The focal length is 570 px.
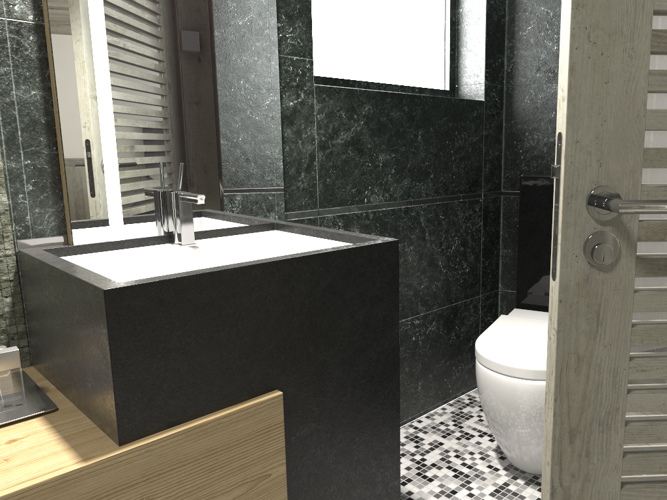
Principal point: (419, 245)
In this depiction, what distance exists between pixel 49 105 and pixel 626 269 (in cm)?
149

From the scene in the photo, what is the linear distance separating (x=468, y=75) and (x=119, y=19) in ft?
5.76

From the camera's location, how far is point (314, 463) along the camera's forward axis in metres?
1.52

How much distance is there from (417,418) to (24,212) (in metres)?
1.90

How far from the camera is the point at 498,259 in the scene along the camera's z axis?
314 centimetres

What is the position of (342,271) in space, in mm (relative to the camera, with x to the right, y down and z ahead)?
(-202, 67, 1510)

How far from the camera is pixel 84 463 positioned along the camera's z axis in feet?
3.53

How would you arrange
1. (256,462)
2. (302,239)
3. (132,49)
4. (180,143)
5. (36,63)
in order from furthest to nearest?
(302,239) → (180,143) → (132,49) → (36,63) → (256,462)

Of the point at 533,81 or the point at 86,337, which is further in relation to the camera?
the point at 533,81

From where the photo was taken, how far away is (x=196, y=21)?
67.6 inches

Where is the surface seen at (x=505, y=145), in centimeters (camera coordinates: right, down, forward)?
(46, -54, 304)

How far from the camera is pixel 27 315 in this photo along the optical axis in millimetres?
1514

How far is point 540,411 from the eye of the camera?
205 centimetres

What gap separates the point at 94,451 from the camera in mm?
1117

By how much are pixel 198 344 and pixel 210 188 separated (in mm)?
727

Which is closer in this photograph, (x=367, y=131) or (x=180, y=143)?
(x=180, y=143)

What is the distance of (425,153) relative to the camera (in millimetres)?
2605

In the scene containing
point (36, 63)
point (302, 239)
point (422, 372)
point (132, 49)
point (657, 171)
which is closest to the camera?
point (657, 171)

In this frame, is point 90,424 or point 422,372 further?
point 422,372

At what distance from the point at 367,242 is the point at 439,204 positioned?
116 centimetres

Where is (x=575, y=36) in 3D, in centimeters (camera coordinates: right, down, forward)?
(26, -35, 95)

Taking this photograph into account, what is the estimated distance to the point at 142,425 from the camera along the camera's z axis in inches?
45.9

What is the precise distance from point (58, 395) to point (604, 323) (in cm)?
127
